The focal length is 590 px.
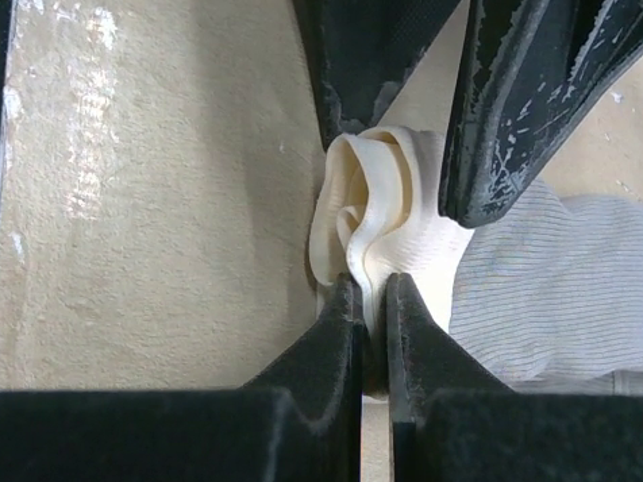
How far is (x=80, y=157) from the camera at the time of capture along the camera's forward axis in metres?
0.134

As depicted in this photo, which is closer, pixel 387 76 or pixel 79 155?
pixel 79 155

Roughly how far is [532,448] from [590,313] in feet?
0.575

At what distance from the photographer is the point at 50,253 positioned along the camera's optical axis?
5.07 inches

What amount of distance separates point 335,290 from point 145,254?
4.4cm

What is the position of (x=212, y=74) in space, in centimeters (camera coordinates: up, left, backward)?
(4.3, 2.7, -15.2)

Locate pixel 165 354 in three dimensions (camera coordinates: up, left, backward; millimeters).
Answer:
(-25, 35, -137)

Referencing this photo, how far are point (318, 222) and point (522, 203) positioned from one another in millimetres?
70

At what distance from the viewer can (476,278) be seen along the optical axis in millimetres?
169

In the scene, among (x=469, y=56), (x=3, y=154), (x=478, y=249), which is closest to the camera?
(x=469, y=56)

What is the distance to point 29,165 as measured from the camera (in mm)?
129

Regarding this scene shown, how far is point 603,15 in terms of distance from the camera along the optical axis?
103 millimetres

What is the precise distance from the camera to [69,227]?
0.430 feet

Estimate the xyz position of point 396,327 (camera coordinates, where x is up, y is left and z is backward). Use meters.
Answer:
(-0.015, -0.014, -0.104)

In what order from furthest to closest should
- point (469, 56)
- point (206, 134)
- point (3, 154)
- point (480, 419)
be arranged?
point (206, 134)
point (3, 154)
point (469, 56)
point (480, 419)

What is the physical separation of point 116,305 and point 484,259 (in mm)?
100

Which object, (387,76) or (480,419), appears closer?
(480,419)

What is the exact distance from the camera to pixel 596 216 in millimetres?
198

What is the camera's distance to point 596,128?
0.763ft

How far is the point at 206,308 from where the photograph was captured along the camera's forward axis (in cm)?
14.3

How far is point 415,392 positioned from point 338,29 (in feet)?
0.341

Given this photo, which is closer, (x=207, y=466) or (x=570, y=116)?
(x=207, y=466)

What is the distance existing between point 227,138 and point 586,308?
0.415ft
